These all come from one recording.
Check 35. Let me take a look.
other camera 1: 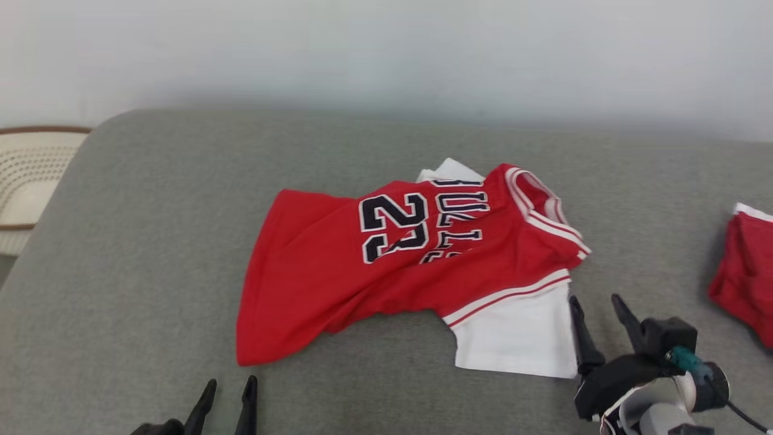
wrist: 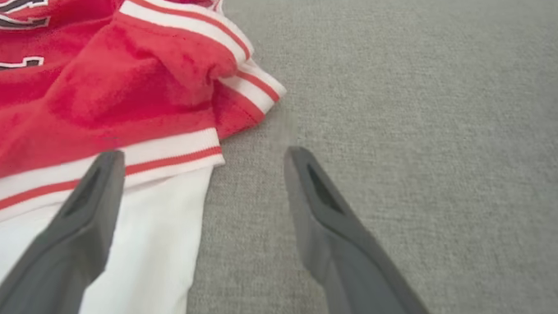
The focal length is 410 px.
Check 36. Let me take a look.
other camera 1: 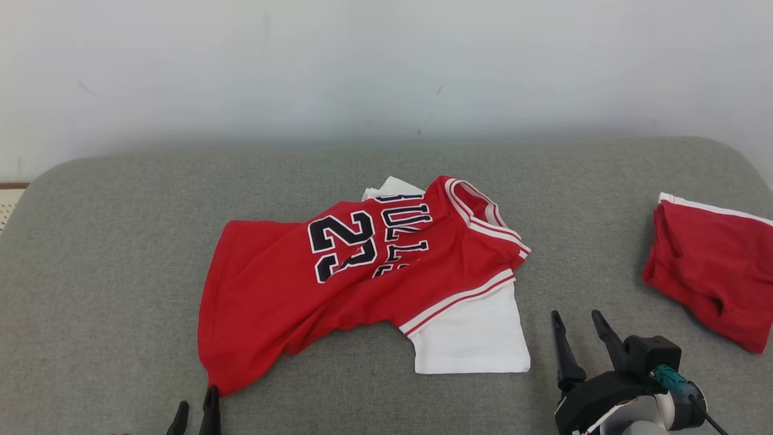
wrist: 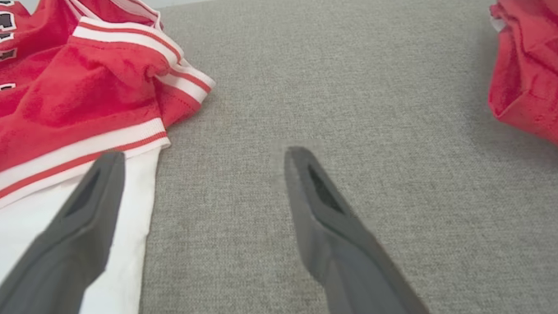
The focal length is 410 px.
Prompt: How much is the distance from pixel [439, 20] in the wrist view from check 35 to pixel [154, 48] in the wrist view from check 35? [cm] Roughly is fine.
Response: 18

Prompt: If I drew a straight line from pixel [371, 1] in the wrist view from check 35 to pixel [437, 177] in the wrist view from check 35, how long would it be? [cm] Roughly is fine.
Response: 15

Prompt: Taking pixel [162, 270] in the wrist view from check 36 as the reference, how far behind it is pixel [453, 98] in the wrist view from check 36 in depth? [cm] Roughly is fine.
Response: 7

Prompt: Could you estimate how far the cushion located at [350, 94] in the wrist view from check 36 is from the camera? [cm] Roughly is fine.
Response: 22

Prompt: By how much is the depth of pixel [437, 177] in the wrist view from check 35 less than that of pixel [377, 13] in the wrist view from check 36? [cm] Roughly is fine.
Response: 13

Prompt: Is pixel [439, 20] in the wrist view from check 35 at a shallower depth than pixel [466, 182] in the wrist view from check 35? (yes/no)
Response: No.

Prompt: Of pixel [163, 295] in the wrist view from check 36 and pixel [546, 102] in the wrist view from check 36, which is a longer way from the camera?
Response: pixel [546, 102] in the wrist view from check 36

